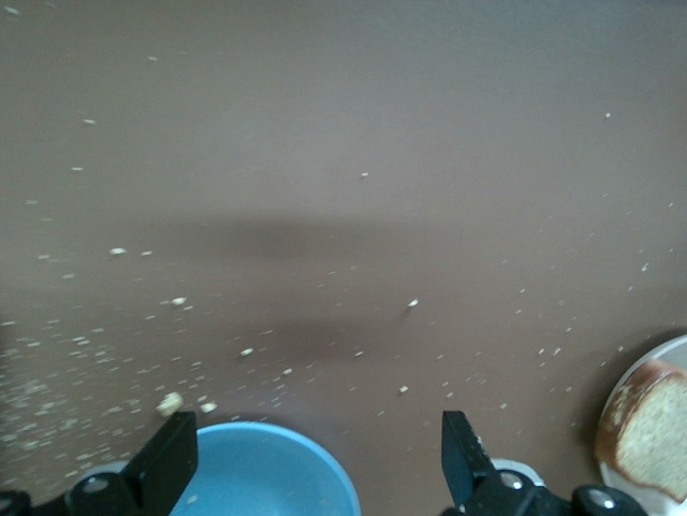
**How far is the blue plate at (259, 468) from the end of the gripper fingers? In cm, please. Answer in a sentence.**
The blue plate at (259, 468) is 22.1 cm away.

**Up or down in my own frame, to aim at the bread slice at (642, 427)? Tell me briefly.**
Needs to go down.

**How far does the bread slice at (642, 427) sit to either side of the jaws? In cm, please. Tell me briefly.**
Probably 25.5 cm to the right.

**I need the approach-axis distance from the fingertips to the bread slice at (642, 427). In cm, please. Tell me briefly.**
Estimated 17.1 cm.

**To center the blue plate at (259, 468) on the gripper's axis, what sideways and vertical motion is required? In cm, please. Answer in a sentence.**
Move 6.4 cm to the left and 12.5 cm down.

